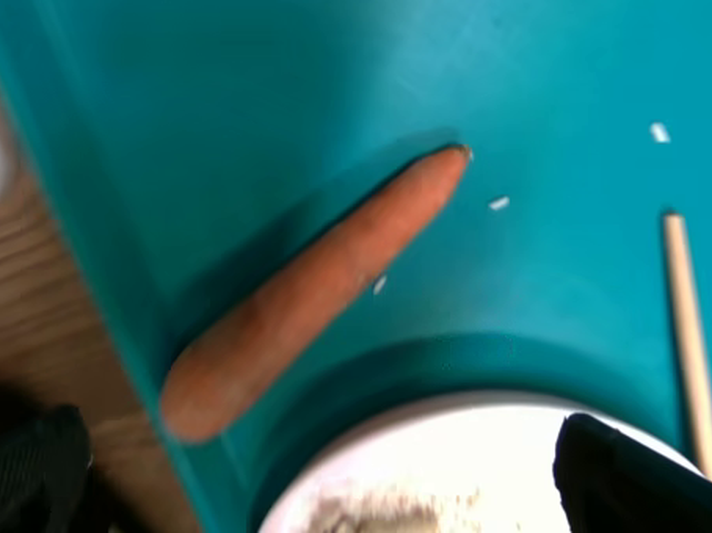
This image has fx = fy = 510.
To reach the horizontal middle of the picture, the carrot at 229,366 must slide right.
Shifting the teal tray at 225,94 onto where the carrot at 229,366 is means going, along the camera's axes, 0 mm right, 83 mm down and 7 mm forward.
